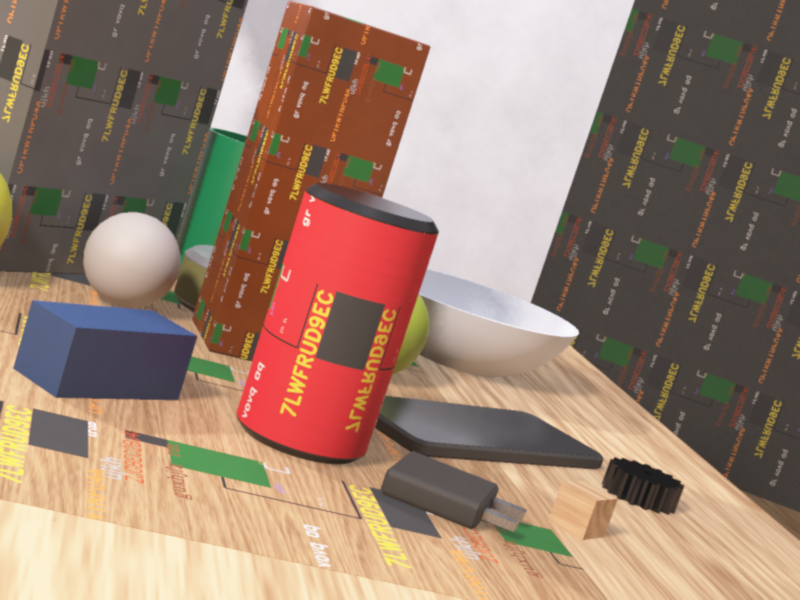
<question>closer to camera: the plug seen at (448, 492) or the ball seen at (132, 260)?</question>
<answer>plug</answer>
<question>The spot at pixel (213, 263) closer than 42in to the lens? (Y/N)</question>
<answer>Y</answer>
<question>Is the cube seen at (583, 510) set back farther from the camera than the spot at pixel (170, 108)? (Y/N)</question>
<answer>N</answer>
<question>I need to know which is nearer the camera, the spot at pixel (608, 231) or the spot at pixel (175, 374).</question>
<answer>spot at pixel (175, 374)</answer>
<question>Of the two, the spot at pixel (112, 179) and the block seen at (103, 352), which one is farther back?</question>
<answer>spot at pixel (112, 179)</answer>
